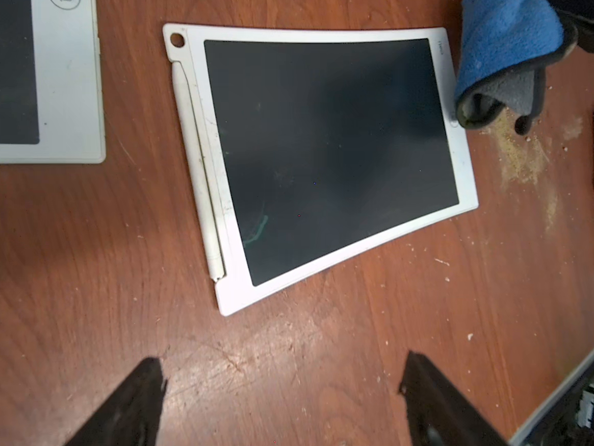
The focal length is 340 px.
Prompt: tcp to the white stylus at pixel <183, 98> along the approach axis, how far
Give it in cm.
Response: 12.9 cm

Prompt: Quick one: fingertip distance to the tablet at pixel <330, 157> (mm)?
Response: 161 mm

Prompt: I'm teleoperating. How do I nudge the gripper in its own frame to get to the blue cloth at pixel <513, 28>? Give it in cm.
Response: 17.3 cm to the right, 6.2 cm up, 21.7 cm forward

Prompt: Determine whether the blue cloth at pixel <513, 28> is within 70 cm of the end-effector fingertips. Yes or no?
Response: yes

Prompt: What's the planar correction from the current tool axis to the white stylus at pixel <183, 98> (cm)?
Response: 5.8 cm to the left, 3.5 cm up

